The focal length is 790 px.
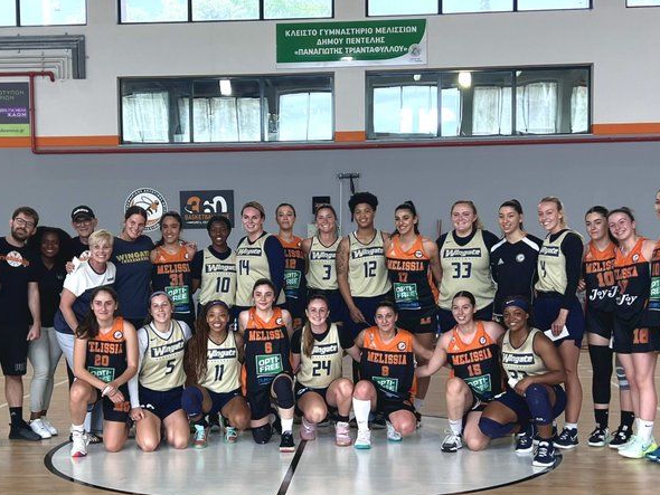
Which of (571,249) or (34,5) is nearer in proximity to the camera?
(571,249)

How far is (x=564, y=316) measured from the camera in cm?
477

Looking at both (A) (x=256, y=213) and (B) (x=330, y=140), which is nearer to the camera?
(A) (x=256, y=213)

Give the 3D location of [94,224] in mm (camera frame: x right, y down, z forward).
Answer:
(-1655, -165, 5497)

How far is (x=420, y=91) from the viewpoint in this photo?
10594mm

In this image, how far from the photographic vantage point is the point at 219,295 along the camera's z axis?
5.55 m

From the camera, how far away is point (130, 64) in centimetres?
1072

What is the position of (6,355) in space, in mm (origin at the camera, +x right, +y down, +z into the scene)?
(-2130, 713, 5123)

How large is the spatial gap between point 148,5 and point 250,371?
7.42 metres

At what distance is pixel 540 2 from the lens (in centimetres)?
1045

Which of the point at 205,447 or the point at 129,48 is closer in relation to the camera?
the point at 205,447

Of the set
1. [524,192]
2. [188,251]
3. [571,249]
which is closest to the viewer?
[571,249]

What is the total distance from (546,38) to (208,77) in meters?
4.52

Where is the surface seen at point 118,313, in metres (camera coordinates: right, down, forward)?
(-1.35, 0.42, 4.99)

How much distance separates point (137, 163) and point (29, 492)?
7227mm

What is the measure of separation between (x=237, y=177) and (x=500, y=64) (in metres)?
3.80

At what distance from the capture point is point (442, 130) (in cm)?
1060

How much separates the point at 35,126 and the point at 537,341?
8362 mm

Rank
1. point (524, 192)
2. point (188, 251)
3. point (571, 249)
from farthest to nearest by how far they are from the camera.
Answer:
point (524, 192), point (188, 251), point (571, 249)

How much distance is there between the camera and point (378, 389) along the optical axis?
16.7ft

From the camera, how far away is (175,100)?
10.8 metres

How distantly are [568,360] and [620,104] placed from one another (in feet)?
21.0

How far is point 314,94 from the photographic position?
35.1ft
